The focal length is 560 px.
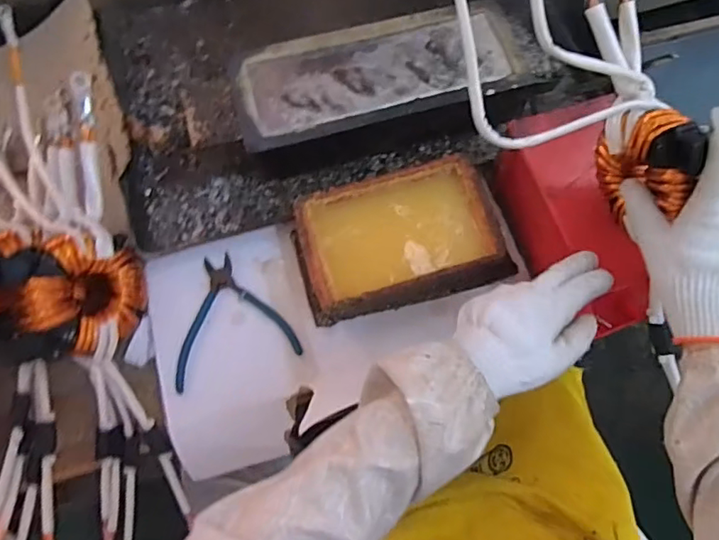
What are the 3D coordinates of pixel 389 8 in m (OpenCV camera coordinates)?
(0.042, -0.373, 0.763)

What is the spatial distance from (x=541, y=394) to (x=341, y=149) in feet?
1.21

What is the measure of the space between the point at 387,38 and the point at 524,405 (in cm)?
45.6

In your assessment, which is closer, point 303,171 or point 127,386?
point 127,386

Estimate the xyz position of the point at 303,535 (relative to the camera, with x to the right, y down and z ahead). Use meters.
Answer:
(-0.031, 0.160, 0.370)

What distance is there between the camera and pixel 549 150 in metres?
0.55

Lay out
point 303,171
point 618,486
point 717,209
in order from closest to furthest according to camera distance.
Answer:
point 717,209, point 618,486, point 303,171

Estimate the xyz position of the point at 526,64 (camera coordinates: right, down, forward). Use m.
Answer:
(0.199, -0.245, 0.627)

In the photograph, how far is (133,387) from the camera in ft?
2.11

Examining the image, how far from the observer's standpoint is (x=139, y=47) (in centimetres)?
76.7

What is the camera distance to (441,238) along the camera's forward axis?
28.86 inches

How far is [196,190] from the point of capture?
695mm

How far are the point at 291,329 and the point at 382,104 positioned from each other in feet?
0.89

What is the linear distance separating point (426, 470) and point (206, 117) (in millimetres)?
456

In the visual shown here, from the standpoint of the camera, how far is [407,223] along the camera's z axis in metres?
0.73

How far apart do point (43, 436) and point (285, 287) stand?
0.26m

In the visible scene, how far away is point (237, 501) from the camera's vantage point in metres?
0.41

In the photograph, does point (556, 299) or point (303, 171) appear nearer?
point (556, 299)

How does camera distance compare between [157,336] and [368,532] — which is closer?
[368,532]

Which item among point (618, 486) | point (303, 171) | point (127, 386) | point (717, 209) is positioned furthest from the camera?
point (303, 171)

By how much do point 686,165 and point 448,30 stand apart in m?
0.36

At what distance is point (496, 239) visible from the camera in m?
0.59

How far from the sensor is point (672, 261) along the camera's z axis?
403mm
